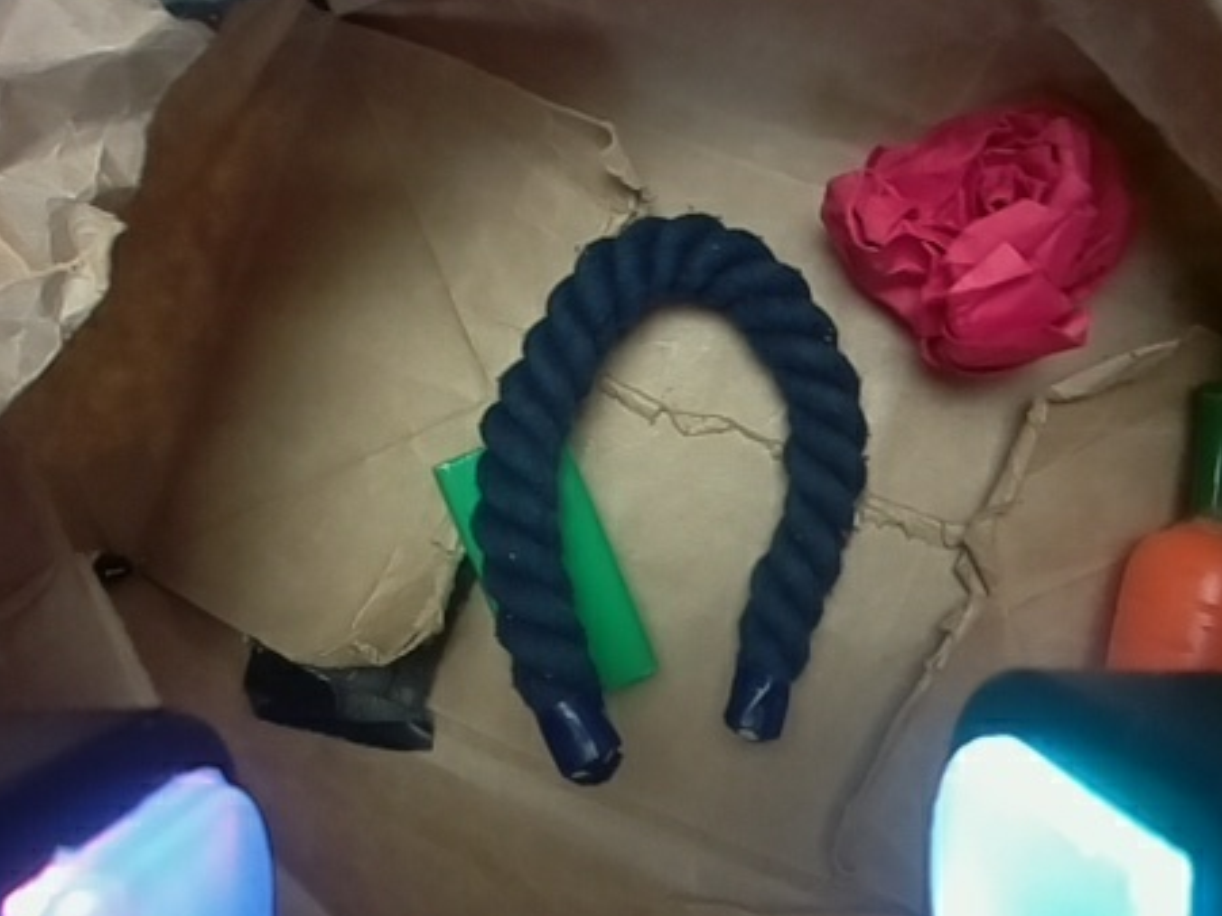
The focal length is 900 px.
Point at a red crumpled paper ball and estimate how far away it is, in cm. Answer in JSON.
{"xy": [979, 237], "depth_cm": 15.7}
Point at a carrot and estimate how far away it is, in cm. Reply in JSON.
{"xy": [1196, 581], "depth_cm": 17.9}
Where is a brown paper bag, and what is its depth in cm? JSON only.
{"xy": [55, 275], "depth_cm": 12.9}
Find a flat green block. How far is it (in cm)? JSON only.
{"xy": [597, 586], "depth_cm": 19.9}
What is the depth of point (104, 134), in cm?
13.1
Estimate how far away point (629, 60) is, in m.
0.209
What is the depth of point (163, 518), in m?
0.228
